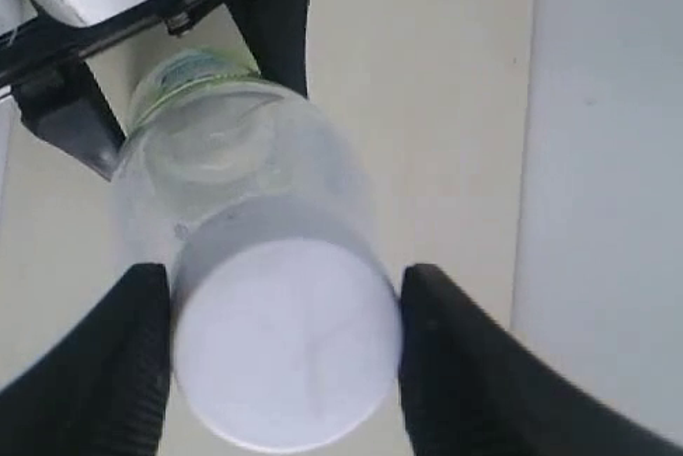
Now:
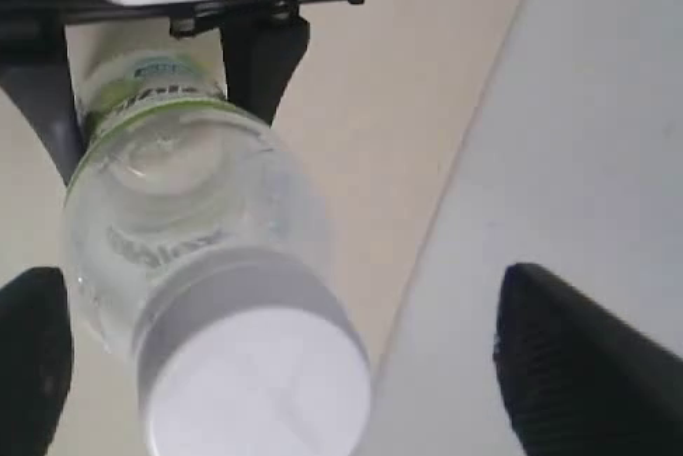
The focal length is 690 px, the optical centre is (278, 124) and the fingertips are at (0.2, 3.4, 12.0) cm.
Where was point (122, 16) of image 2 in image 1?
[128, 33]
